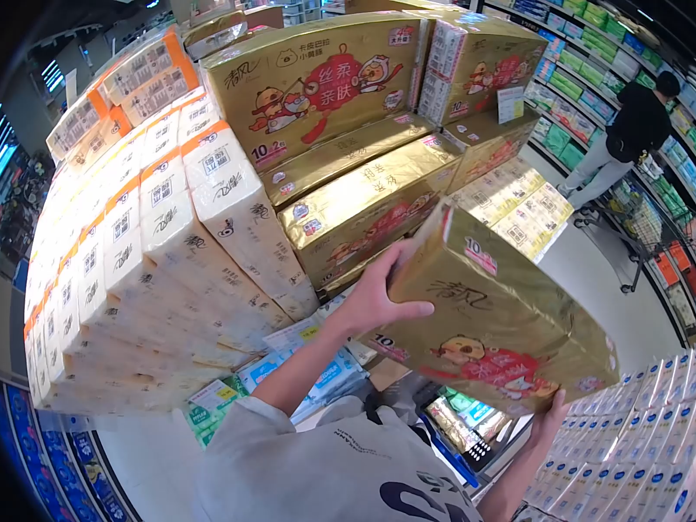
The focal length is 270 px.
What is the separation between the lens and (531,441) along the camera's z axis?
33.6 centimetres

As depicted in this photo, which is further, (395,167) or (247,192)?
(395,167)

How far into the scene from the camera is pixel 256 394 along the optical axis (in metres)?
0.365

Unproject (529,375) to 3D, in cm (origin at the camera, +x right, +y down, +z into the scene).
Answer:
(27.7, 17.9, 31.8)

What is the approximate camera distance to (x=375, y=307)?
12.99 inches

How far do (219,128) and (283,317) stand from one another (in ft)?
1.563

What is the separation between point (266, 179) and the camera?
52.6 cm

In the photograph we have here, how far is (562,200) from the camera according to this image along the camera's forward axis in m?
0.692

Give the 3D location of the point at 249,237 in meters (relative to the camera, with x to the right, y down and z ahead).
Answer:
(-0.134, -0.031, 0.346)

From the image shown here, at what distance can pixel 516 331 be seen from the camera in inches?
10.76

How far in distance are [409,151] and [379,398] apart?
1.283 meters

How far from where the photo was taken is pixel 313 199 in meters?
0.491

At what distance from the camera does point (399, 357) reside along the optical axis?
41.7 centimetres

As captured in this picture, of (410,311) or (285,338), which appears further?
(285,338)

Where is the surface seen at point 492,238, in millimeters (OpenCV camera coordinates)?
(169, -27, 283)

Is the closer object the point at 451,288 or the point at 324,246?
the point at 451,288

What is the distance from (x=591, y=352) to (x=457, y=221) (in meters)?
0.276

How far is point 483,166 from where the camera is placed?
2.227ft

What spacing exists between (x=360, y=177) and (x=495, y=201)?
17.84 inches

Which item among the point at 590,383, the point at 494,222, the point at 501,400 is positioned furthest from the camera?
the point at 494,222

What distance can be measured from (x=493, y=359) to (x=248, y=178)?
1.348 feet

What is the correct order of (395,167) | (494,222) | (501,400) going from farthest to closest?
(494,222), (395,167), (501,400)

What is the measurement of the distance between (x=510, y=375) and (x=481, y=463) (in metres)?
0.723
